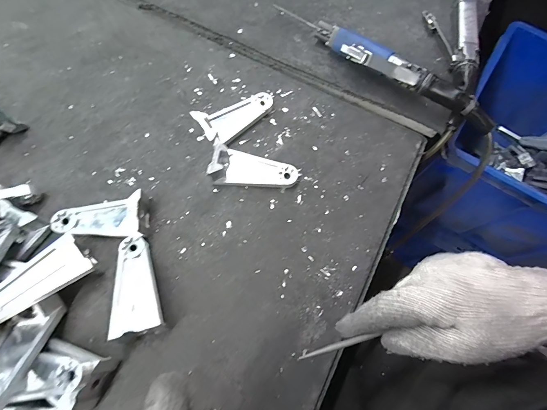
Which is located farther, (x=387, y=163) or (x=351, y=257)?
(x=387, y=163)

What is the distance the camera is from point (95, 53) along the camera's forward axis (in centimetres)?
40.1

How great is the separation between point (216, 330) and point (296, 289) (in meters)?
0.088

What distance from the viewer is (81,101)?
1.247 feet

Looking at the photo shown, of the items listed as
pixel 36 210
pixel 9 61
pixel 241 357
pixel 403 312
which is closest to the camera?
pixel 403 312

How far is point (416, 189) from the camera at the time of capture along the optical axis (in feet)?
2.363

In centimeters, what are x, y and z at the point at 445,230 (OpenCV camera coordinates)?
(44.4, 6.4, 78.3)

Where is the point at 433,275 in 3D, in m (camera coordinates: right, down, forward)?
(0.124, 0.054, 0.236)

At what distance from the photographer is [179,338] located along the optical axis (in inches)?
12.05

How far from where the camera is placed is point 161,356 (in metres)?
0.301

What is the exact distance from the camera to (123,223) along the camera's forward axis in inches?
13.04

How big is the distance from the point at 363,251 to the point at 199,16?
38.1cm

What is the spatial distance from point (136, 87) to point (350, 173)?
288mm

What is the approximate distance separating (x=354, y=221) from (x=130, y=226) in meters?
0.241

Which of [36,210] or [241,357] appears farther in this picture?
[36,210]

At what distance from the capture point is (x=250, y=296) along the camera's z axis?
0.319m

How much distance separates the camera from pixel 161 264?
32.6 cm

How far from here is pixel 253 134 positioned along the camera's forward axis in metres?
0.372

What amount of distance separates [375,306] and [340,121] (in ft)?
0.745

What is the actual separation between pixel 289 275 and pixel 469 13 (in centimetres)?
41.9

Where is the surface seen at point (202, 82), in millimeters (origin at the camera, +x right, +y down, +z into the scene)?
(-91, -158, 392)

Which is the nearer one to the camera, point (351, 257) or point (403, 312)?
point (403, 312)

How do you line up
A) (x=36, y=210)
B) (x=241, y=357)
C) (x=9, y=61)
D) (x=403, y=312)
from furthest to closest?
(x=9, y=61), (x=36, y=210), (x=241, y=357), (x=403, y=312)
